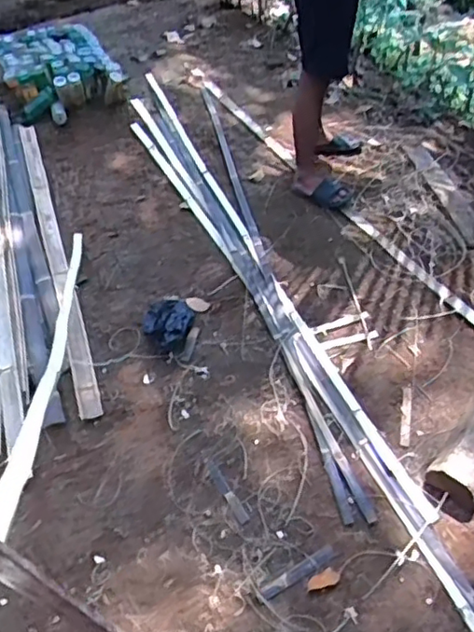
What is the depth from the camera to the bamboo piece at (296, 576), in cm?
151.3
